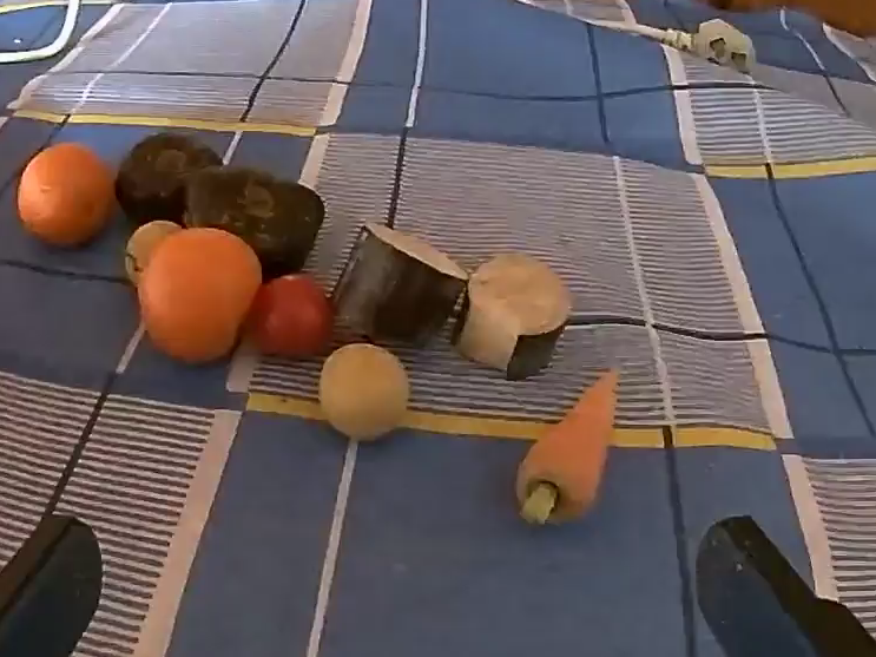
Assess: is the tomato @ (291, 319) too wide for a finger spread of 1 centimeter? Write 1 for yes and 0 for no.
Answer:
1
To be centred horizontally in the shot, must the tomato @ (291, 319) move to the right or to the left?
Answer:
right
